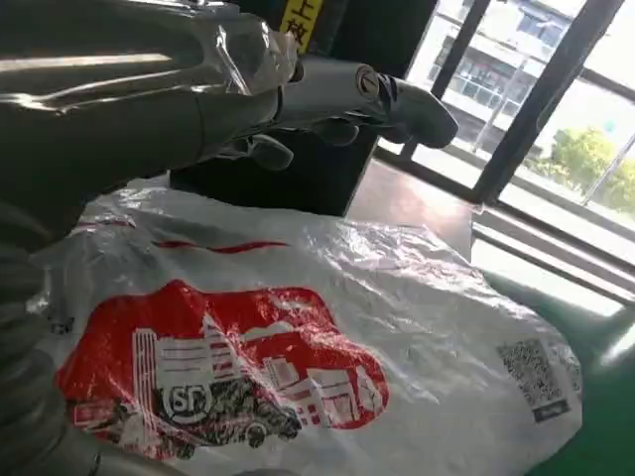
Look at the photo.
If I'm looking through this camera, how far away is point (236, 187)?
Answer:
Depth: 30.9 cm.
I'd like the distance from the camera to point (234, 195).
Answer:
Depth: 31.1 cm.
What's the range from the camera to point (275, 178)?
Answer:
Its depth is about 29.9 cm.
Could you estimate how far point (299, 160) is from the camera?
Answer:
Estimated at 28.8 cm.
